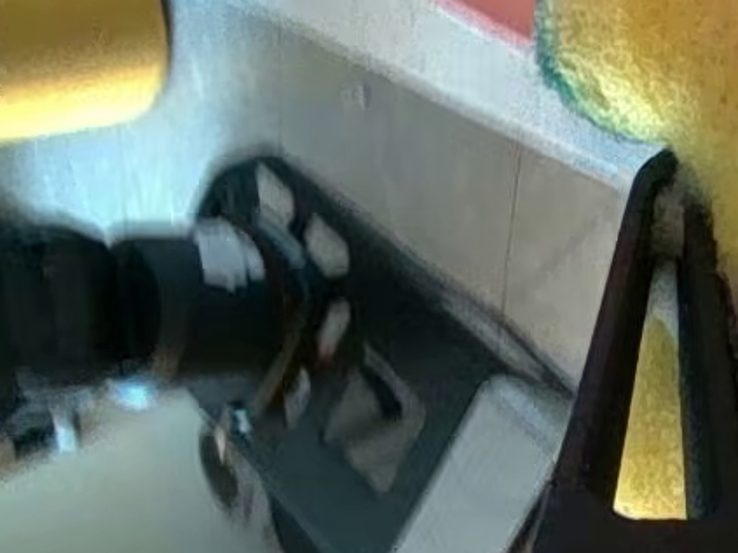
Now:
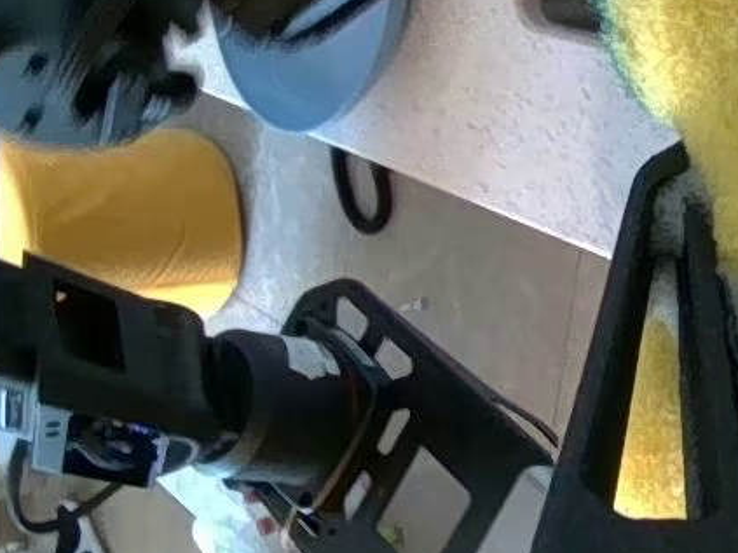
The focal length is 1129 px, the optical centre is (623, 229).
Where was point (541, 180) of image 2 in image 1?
[488, 66]
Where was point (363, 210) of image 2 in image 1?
out of view
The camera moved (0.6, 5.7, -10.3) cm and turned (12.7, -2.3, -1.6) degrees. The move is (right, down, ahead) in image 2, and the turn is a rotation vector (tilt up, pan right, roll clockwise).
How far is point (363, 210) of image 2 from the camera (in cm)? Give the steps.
Match in image 1: out of view, so can't triangulate
Estimated depth ≈ 219.5 cm
